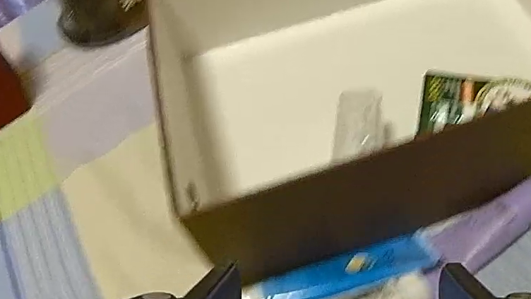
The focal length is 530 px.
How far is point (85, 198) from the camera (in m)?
0.410
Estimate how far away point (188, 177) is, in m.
0.320
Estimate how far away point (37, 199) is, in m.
0.412
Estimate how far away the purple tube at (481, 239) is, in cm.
37.6
